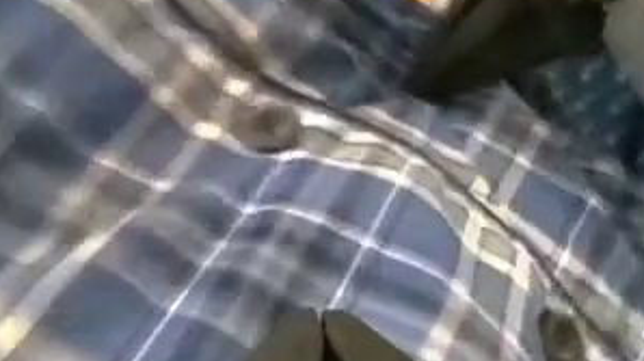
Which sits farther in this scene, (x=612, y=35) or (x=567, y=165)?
(x=567, y=165)

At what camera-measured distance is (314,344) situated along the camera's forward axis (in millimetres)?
88

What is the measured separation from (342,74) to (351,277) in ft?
0.287

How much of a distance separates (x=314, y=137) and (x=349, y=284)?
6.0cm

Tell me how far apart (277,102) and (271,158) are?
0.077ft

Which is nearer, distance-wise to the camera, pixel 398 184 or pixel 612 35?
pixel 612 35

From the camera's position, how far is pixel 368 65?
27.8cm

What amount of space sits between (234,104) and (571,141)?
0.436 ft

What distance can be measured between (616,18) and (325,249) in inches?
4.15

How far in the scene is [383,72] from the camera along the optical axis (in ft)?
0.919

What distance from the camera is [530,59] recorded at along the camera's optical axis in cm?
26.2

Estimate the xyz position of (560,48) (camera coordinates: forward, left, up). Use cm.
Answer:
(25.6, -8.3, 4.6)

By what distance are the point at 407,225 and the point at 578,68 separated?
0.118m

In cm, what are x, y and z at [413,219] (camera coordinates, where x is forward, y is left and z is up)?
(23.6, -3.0, -1.3)

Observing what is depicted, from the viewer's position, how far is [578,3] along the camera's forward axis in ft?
0.791

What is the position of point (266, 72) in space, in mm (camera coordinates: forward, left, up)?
(262, 21, 40)

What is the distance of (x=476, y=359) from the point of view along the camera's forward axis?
215 millimetres

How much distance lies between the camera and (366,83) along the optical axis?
0.275 m

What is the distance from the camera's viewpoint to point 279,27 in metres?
0.265

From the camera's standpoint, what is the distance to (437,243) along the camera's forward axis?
0.234m
